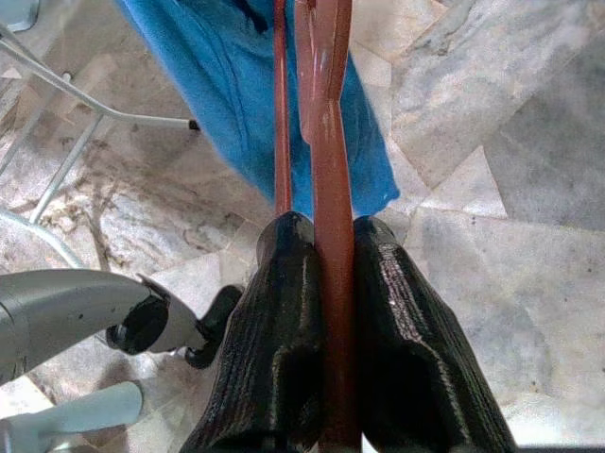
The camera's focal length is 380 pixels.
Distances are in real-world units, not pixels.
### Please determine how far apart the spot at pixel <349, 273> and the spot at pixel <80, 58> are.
1.440 m.

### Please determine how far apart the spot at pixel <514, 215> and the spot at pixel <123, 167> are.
0.943 m.

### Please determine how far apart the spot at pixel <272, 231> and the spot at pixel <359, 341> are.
0.027 m.

